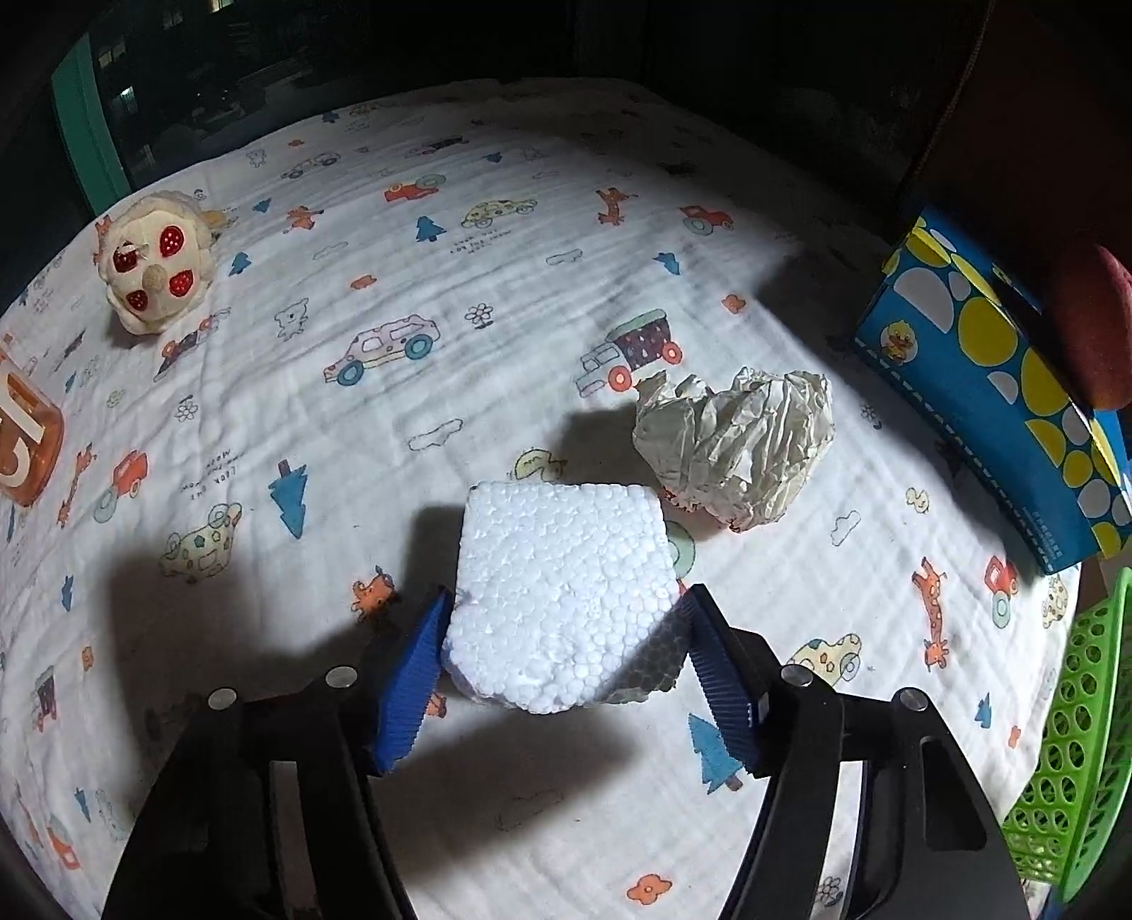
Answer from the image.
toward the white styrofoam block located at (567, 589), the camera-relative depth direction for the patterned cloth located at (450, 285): closer
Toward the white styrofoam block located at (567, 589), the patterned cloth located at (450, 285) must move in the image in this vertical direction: down.
